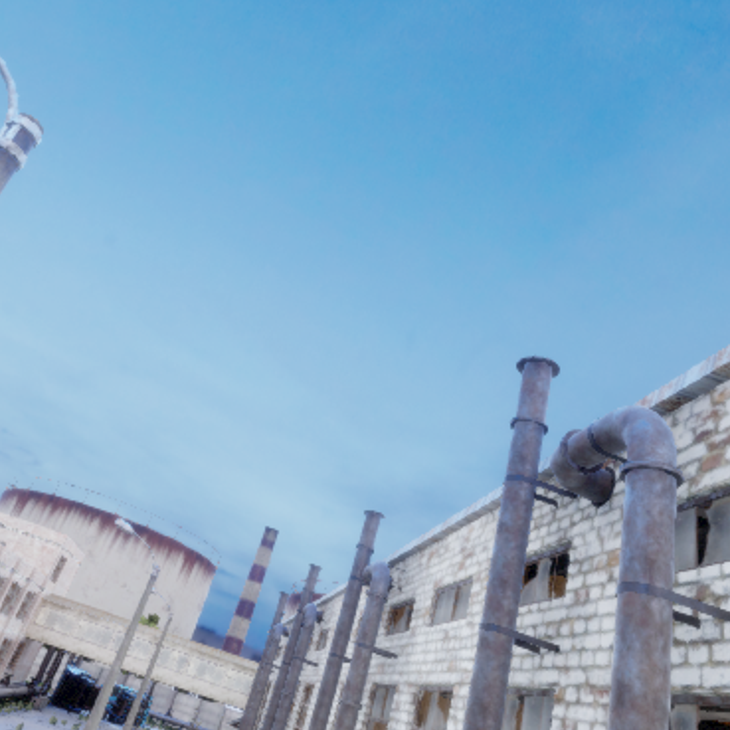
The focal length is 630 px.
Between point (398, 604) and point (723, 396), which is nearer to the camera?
point (723, 396)

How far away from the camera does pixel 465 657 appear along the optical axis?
14289 mm

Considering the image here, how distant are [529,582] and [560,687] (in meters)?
9.52

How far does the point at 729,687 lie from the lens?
7218 millimetres

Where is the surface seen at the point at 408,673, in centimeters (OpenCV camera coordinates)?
(118, 866, 1761)

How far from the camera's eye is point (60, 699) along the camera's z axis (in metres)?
53.4

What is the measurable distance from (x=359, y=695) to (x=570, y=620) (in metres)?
10.1

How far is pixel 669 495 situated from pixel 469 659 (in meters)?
7.97

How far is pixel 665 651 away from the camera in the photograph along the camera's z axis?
23.2 feet

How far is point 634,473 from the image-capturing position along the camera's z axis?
8.23m

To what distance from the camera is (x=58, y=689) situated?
176 feet

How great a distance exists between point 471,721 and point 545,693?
164cm

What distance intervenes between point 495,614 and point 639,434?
435 centimetres

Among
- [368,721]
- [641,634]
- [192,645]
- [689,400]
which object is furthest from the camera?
[192,645]

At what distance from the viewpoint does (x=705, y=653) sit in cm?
772

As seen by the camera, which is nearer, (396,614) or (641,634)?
(641,634)

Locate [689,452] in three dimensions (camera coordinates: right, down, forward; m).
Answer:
(4.67, 1.28, 9.41)

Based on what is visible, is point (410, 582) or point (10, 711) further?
point (10, 711)

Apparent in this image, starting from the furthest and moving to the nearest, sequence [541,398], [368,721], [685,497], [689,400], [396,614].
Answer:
[396,614] > [368,721] > [541,398] > [689,400] > [685,497]

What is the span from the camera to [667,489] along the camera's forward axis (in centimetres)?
799

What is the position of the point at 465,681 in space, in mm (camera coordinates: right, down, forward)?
(2172, 6944, 13834)

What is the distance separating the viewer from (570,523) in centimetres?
1196

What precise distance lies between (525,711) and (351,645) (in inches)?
521
